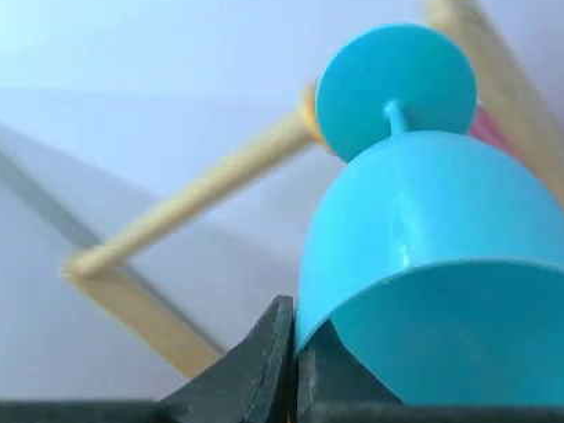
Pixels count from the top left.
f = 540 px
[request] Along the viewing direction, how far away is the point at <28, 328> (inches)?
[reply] 36.3 in
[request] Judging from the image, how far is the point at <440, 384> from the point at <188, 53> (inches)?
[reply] 22.7 in
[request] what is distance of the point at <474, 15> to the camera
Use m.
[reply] 0.299 m
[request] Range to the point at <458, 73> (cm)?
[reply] 17.8 cm
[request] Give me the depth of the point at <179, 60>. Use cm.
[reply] 67.3 cm
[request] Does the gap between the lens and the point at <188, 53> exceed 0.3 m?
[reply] yep
